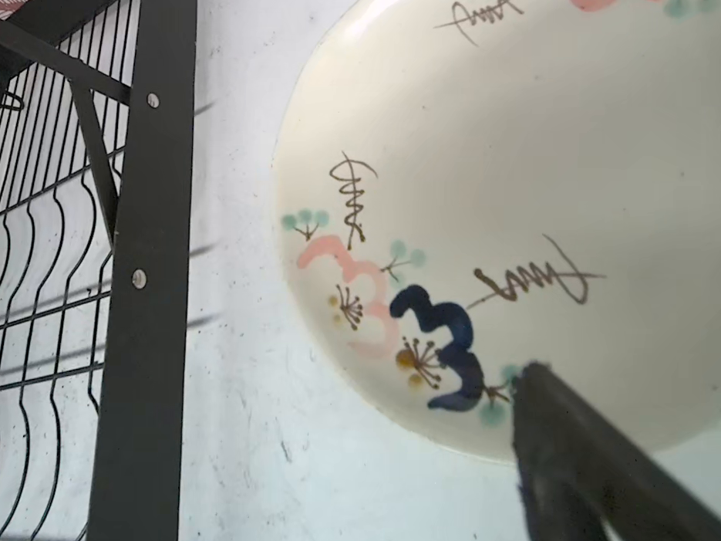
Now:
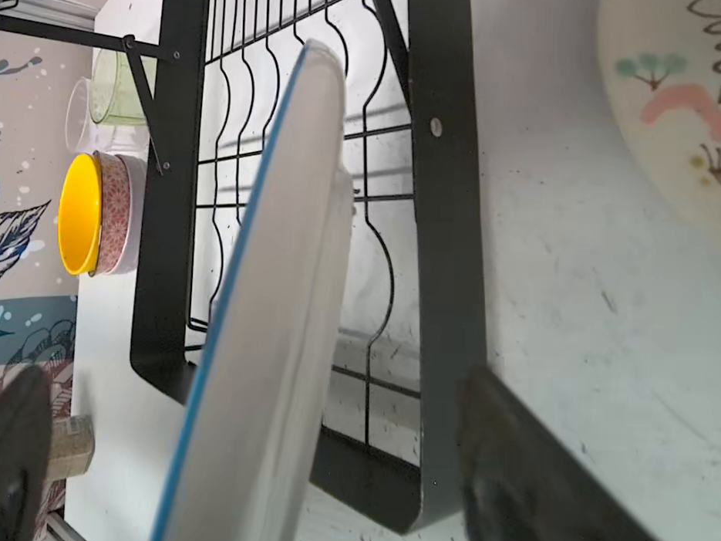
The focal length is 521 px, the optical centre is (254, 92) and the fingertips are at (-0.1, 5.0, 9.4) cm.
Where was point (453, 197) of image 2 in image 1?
[149, 348]
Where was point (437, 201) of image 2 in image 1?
[130, 351]
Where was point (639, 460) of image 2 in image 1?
out of view
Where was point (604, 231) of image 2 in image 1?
[283, 378]
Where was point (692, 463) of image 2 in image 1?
out of view
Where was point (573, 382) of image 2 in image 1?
out of view
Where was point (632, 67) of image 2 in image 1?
[293, 221]
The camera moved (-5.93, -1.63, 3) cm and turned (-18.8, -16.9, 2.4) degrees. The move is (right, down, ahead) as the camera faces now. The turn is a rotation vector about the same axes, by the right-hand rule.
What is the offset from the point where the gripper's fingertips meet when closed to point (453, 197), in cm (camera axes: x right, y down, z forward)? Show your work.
Match in image 1: (149, 348)
Lens distortion: small
With the camera's turn undone = (149, 348) rotated by (18.8, 16.9, -2.4) degrees = (314, 157)
Shift in x = 314 − 453 = -139 px
Pixels from centre = 314 − 254 = 60 px
Depth = (focal length × move right − pixels from centre × move ahead) ÷ shift = (521 × (-5.93) − 60 × 3) ÷ (-139) = (-3089.53 − 180) ÷ (-139) = -3269.53 ÷ (-139) = 23.5 cm
Right of the camera ≈ 9.0 cm
Down from the camera ≈ 4.4 cm
From the fingertips = (right, down, depth) − fingertips = (9.0, 4.4, 23.5) − (-0.1, 5.0, 9.4) = (9.1, -0.6, 14.1) cm
If I closed now, would that point be between the fingertips? no
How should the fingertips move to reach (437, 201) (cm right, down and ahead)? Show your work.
Match in image 1: (130, 351)
Lens distortion: small
With the camera's turn undone = (130, 351) rotated by (18.8, 16.9, -2.4) degrees = (298, 159)
Shift in x = 298 − 437 = -139 px
Pixels from centre = 298 − 254 = 44 px
Depth = (focal length × move right − pixels from centre × move ahead) ÷ shift = (521 × (-5.93) − 44 × 3) ÷ (-139) = (-3089.53 − 132) ÷ (-139) = -3221.53 ÷ (-139) = 23.2 cm
Right of the camera ≈ 8.2 cm
Down from the camera ≈ 4.5 cm
From the fingertips = (right, down, depth) − fingertips = (8.2, 4.5, 23.2) − (-0.1, 5.0, 9.4) = (8.3, -0.5, 13.8) cm
If I closed now, would that point be between the fingertips? no
